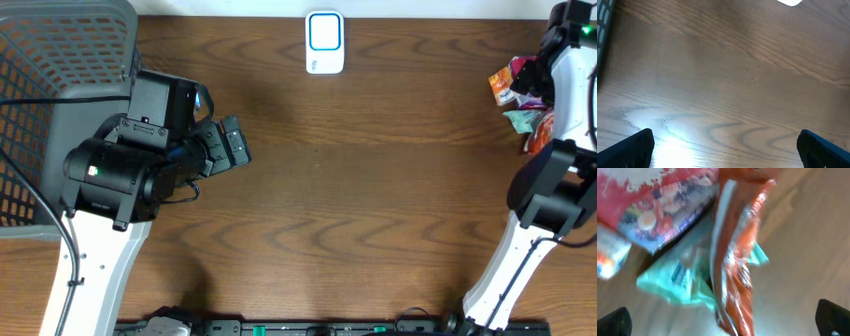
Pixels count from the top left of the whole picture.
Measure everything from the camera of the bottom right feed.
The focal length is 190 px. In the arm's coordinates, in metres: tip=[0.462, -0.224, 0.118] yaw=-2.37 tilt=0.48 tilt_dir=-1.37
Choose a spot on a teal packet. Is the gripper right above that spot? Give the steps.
Teal packet: pixel (679, 278)
Going straight down, the gripper lands at: (695, 289)
Gap right in the picture ≈ -0.014 m
Gap up in the picture ≈ 0.010 m
Picture right, in the arm's axes = (cos(yaw), sin(yaw)) = (cos(-2.37), sin(-2.37)) = (-0.717, -0.697)
Picture up, in the arm's axes = (-sin(yaw), cos(yaw)) = (0.697, -0.717)
Move = gap right × picture right + gap up × picture up = -0.014 × (-0.717, -0.697) + 0.010 × (0.697, -0.717) = (0.017, 0.003) m
Target = tip + move = (0.462, -0.224) + (0.017, 0.003) = (0.479, -0.221) m
Distance to move = √(0.017² + 0.003²) = 0.017 m
Lined up (within 0.02 m)? 0.017 < 0.02, so yes
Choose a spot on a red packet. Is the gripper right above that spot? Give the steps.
Red packet: pixel (644, 183)
Going straight down, the gripper lands at: (695, 289)
Gap right in the picture ≈ -0.039 m
Gap up in the picture ≈ 0.083 m
Picture right, in the arm's axes = (cos(yaw), sin(yaw)) = (cos(-2.37), sin(-2.37)) = (-0.717, -0.697)
Picture up, in the arm's axes = (-sin(yaw), cos(yaw)) = (0.697, -0.717)
Move = gap right × picture right + gap up × picture up = -0.039 × (-0.717, -0.697) + 0.083 × (0.697, -0.717) = (0.086, -0.032) m
Target = tip + move = (0.462, -0.224) + (0.086, -0.032) = (0.548, -0.256) m
Distance to move = √(0.086² + (-0.032)²) = 0.092 m
Lined up (within 0.02 m)? 0.092 ≥ 0.02, so no
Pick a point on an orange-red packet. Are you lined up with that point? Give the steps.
Orange-red packet: pixel (734, 264)
Going straight down, the gripper lands at: (695, 289)
Gap right in the picture ≈ 0.029 m
Gap up in the picture ≈ 0.024 m
Picture right, in the arm's axes = (cos(yaw), sin(yaw)) = (cos(-2.37), sin(-2.37)) = (-0.717, -0.697)
Picture up, in the arm's axes = (-sin(yaw), cos(yaw)) = (0.697, -0.717)
Move = gap right × picture right + gap up × picture up = 0.029 × (-0.717, -0.697) + 0.024 × (0.697, -0.717) = (-0.004, -0.037) m
Target = tip + move = (0.462, -0.224) + (-0.004, -0.037) = (0.458, -0.261) m
Distance to move = √((-0.004)² + (-0.037)²) = 0.037 m
Lined up (within 0.02 m)? 0.037 ≥ 0.02, so no
